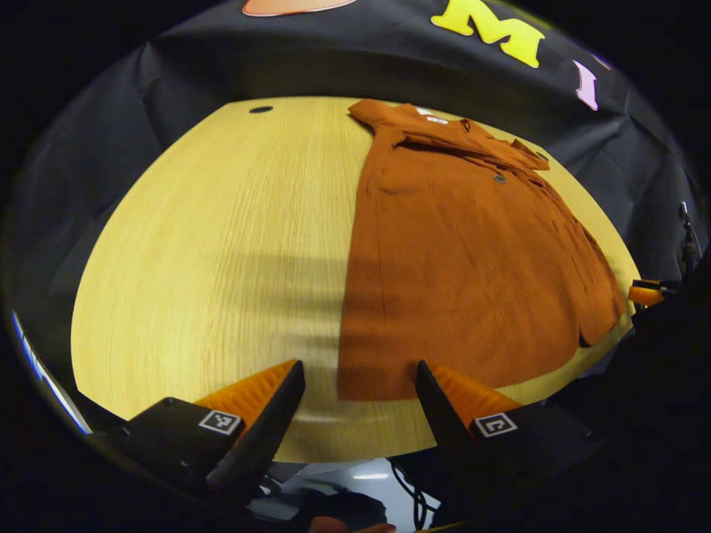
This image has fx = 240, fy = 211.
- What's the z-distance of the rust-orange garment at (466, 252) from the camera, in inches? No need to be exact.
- 9 in
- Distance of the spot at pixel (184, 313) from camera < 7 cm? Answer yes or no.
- no
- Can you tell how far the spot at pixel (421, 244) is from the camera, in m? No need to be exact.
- 0.22 m
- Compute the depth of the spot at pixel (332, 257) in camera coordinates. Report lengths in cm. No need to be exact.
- 21 cm
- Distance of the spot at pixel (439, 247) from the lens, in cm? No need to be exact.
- 22 cm
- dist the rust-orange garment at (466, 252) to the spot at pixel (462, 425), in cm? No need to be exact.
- 19 cm
